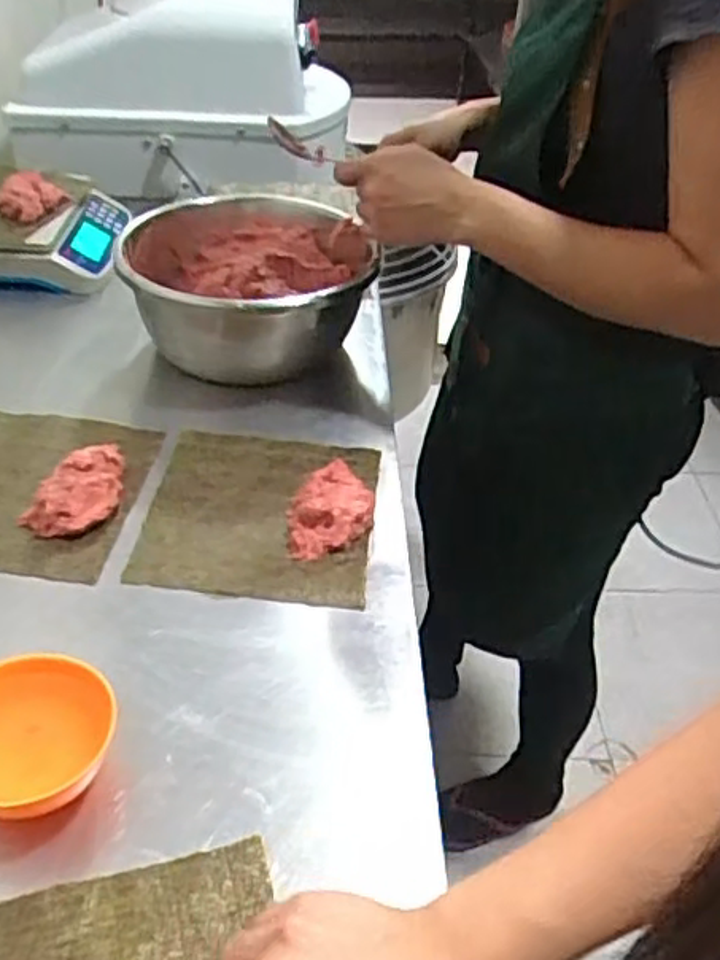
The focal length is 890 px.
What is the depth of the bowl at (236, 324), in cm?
94.8
